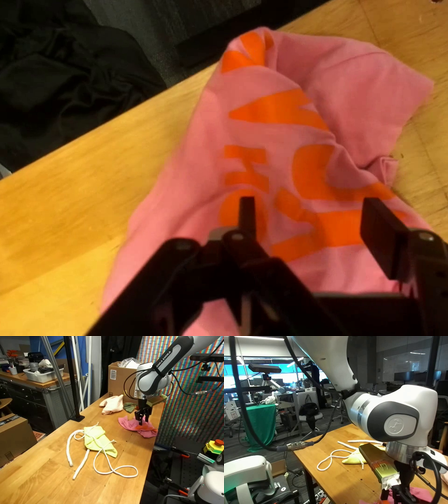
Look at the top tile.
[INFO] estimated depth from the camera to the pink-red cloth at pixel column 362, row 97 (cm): 18.1
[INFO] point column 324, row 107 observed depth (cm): 18.2
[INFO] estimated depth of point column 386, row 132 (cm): 19.0
